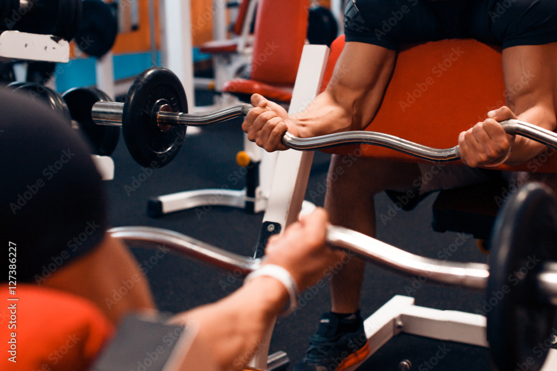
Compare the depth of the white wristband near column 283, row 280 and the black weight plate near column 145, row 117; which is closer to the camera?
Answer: The white wristband
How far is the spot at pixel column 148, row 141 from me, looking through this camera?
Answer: Approx. 1.69 metres
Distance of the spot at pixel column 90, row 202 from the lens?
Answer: Approx. 1.02 metres
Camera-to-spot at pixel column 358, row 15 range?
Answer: Approx. 1.85 metres
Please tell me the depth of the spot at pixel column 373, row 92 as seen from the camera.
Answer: Approx. 1.89 metres
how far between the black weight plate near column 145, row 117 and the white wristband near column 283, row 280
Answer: Approx. 0.73 metres
